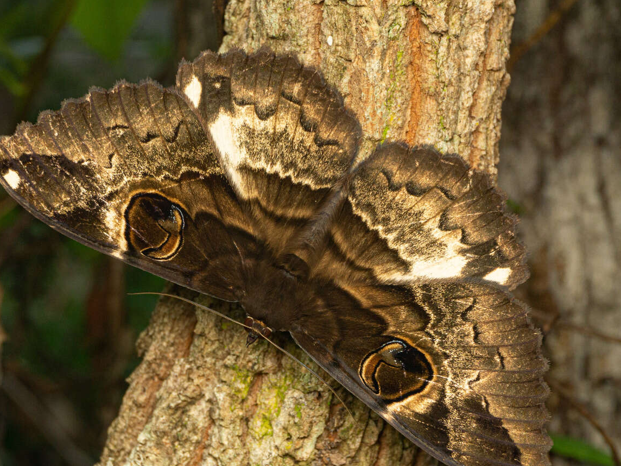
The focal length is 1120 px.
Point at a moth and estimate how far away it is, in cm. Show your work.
Location: (309, 241)
Edges: (74, 99), (545, 388)
Size in the image = √((545 - 74)² + (388 - 99)²) = 553 px
True size ≈ 9.6 cm
Distance = focal length · true size / size in the image = 1120 · 9.6 / 553 = 19.4 cm
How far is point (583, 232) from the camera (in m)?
0.298
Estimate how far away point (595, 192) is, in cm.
29.8
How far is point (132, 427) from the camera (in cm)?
19.1
